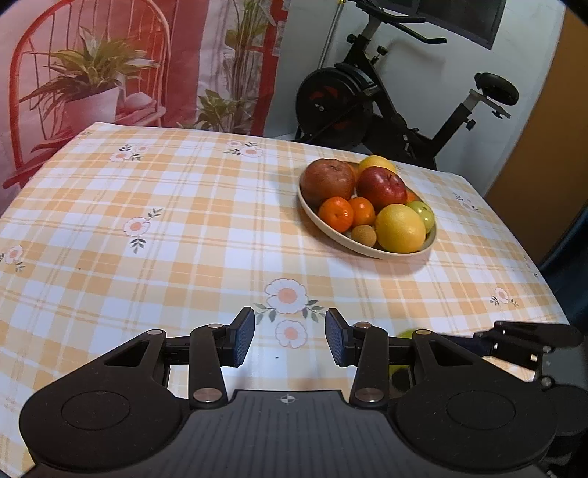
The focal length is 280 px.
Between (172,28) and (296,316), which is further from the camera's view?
(172,28)

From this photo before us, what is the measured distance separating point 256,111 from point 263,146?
0.625 meters

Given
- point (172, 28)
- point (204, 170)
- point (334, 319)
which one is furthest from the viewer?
point (172, 28)

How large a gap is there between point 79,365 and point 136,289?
0.288ft

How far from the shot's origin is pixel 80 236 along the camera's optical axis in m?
0.237

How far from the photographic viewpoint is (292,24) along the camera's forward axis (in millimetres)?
1077

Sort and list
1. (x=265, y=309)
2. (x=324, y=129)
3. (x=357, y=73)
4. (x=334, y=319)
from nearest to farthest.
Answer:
(x=334, y=319), (x=265, y=309), (x=357, y=73), (x=324, y=129)

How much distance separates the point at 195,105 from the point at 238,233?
0.629 m

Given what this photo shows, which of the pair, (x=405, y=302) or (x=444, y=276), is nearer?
(x=405, y=302)

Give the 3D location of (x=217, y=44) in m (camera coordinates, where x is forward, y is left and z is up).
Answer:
(0.612, 0.204, 0.592)

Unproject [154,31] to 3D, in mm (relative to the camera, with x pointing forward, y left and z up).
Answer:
(430, 310, 508)

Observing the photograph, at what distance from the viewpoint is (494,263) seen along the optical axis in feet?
1.147

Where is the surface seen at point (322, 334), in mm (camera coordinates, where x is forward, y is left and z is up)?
(226, -30, -73)

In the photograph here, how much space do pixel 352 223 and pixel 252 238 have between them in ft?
0.382

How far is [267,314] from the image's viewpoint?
23.0 cm

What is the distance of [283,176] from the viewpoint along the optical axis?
1.272 feet

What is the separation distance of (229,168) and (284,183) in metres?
0.084

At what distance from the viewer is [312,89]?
1301 mm

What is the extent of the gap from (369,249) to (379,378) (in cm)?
22.2

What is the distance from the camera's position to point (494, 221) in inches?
17.79

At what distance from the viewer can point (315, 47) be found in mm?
1293

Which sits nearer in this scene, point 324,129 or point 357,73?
point 357,73

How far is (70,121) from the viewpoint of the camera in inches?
15.56
